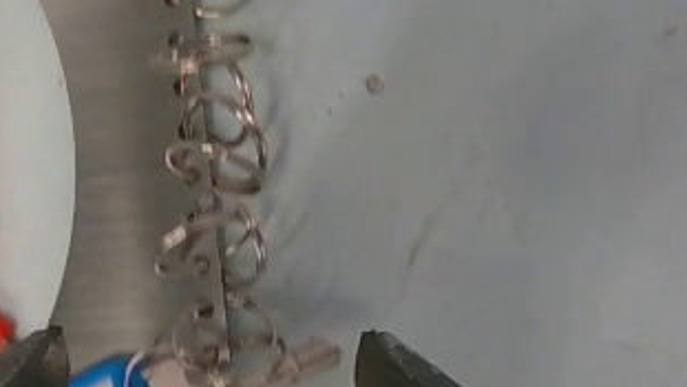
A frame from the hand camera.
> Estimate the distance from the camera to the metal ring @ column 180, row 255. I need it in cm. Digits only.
20
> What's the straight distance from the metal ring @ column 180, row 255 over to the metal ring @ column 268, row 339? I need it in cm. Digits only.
3
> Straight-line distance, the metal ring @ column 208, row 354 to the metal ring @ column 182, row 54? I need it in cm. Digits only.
7
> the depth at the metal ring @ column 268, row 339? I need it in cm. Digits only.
19
